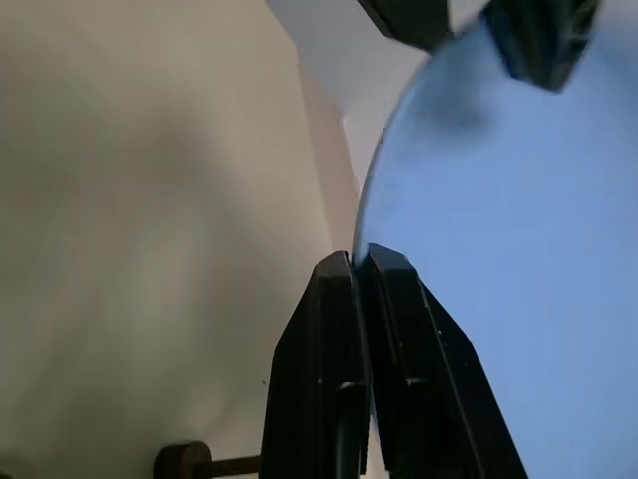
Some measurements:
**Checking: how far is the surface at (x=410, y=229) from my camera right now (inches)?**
4.3 inches.

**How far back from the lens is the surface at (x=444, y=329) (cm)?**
6.7 centimeters.

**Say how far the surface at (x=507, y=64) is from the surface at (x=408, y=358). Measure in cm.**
9.6 centimeters.

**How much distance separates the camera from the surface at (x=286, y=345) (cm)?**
6.8 centimeters.

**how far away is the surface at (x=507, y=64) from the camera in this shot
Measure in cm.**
11.4 centimeters.

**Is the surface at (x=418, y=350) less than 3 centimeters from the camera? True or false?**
False.

